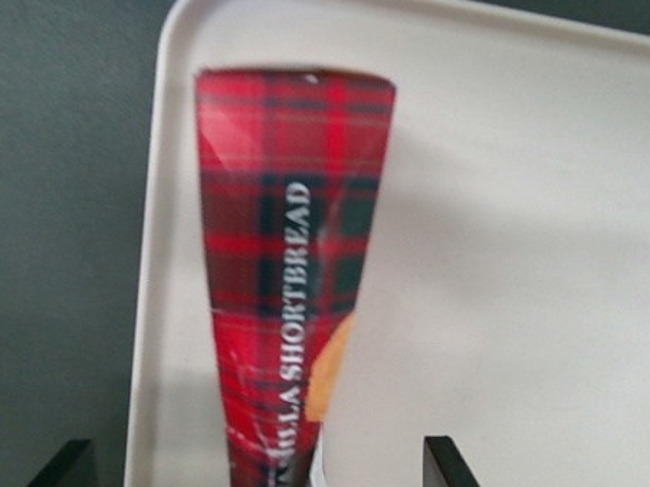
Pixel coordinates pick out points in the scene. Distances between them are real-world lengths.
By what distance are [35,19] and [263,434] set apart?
16.4 cm

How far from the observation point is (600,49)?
0.744 ft

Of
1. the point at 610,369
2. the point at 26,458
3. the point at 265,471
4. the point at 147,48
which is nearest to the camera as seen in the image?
the point at 265,471

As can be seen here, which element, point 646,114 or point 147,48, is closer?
point 147,48

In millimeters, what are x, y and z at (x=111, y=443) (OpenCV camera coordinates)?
(-92, 86, 231)

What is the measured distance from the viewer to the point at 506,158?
23.1 cm

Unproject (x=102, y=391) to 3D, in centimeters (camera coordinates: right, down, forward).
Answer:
(-9.3, 6.2, 22.5)

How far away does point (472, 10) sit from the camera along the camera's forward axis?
0.694 ft

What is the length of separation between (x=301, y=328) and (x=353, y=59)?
0.128 metres

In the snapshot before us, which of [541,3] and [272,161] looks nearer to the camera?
[272,161]

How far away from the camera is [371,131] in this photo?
0.365 ft

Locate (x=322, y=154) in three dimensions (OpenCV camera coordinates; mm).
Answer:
(-1, -17, 109)

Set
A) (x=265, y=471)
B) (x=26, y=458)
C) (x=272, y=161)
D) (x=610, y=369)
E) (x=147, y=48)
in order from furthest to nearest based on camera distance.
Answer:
1. (x=610, y=369)
2. (x=26, y=458)
3. (x=147, y=48)
4. (x=265, y=471)
5. (x=272, y=161)

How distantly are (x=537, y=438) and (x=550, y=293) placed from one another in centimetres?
7.2

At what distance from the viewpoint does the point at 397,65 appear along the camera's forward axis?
215mm

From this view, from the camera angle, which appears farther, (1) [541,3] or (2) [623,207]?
(2) [623,207]

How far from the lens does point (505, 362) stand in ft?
0.825

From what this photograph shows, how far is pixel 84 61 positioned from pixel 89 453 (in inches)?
5.36

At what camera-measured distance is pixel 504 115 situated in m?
0.226

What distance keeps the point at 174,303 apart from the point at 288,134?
13.3 cm

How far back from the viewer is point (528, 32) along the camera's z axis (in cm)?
22.0

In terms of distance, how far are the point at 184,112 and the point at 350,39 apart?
6.7 centimetres

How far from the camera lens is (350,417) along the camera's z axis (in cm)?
24.5
